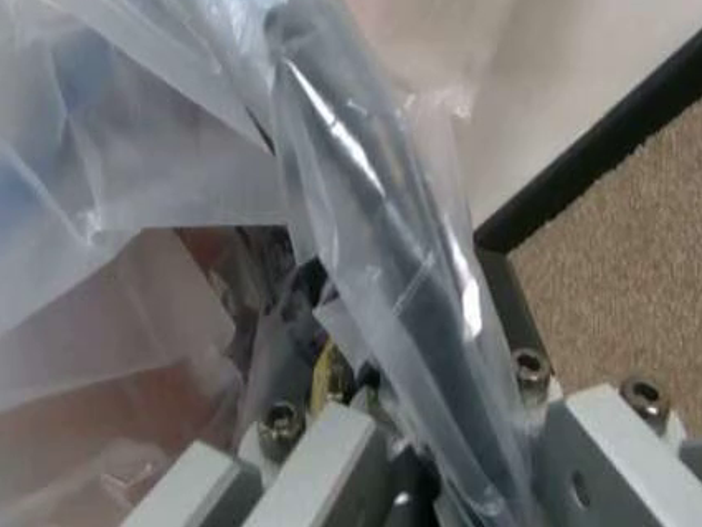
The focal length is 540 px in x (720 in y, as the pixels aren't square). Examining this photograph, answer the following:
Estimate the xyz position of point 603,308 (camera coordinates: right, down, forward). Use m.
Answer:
(0.231, 0.030, 0.484)

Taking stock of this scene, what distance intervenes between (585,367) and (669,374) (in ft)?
0.249

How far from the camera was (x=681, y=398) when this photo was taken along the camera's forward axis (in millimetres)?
412

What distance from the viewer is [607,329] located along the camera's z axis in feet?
1.572

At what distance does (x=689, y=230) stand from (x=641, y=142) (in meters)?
0.079

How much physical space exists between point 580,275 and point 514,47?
0.185 m

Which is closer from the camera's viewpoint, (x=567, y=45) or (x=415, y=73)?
(x=415, y=73)

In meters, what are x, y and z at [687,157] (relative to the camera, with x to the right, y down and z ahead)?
(0.290, -0.068, 0.451)

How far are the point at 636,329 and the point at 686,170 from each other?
110 mm

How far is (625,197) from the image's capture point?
1.606 feet

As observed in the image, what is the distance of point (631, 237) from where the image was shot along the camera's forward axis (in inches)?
18.80

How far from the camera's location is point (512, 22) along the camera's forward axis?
1.363 feet

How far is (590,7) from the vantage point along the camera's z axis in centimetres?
40.8

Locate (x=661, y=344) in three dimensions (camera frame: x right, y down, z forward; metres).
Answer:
(0.256, 0.050, 0.437)

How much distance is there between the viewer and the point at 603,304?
485 millimetres

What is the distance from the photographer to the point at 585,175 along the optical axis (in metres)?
0.516

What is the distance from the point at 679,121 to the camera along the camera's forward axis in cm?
46.2

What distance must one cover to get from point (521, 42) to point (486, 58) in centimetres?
8.1

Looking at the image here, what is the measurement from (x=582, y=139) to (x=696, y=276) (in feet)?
0.435
